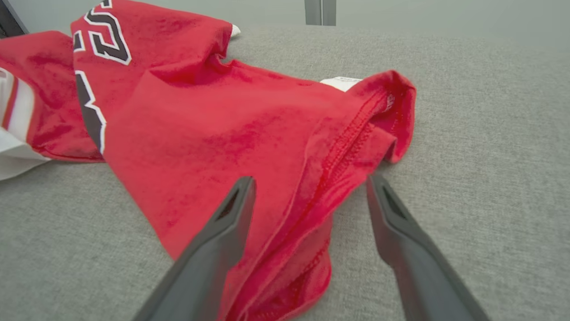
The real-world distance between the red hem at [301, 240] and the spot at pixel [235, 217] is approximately 39 millimetres.
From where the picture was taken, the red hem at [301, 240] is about 114 millimetres away.
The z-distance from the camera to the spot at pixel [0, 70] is 185 millimetres.
